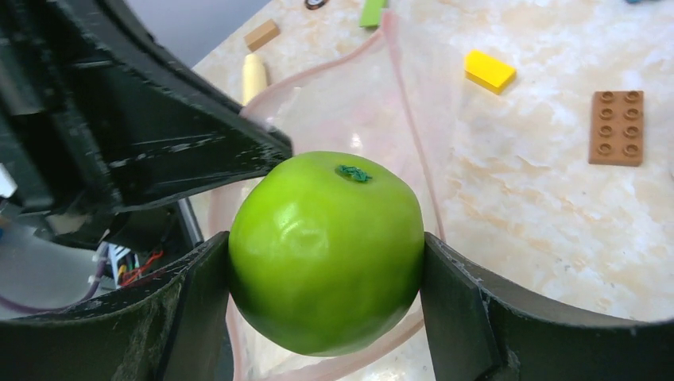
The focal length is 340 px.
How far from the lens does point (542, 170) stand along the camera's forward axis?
11.22 inches

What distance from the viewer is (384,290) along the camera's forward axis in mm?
111

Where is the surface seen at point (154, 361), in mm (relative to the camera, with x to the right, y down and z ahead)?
(-39, 36, 73)

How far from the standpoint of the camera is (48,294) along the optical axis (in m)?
0.46

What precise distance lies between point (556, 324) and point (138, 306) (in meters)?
0.08

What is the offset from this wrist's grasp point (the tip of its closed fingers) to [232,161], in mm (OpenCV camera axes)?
(-46, -35, 14)

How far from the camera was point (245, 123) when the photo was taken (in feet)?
0.52

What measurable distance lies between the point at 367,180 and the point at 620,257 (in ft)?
0.75

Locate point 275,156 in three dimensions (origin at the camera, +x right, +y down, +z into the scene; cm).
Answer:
(-3.0, -1.8, 16.7)

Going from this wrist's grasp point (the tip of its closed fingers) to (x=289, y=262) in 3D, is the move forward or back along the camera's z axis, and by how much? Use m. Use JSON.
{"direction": "back", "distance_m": 0.043}

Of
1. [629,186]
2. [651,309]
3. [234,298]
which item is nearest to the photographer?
[234,298]

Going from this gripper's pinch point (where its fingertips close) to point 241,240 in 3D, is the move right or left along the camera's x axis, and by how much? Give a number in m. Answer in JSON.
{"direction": "left", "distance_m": 0.028}

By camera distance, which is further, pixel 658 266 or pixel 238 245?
pixel 658 266

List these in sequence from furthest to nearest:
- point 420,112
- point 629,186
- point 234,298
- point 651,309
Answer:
1. point 420,112
2. point 629,186
3. point 651,309
4. point 234,298

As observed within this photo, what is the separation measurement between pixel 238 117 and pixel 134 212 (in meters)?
0.28

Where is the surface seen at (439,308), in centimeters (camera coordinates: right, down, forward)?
(3.4, 3.8, 11.3)

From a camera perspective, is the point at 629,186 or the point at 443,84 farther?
the point at 443,84

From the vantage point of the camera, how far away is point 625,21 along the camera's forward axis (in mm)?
307

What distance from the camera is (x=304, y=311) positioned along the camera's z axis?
10.7cm

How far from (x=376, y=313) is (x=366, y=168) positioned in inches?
2.11

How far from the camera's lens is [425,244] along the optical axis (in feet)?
0.42

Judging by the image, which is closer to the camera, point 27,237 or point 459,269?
point 459,269

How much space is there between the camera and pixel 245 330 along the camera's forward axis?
1.092 feet

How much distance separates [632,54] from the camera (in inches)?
11.57

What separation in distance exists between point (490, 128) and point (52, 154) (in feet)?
1.04

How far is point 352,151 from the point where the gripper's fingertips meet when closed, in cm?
22.7

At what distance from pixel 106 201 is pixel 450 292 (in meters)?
0.14
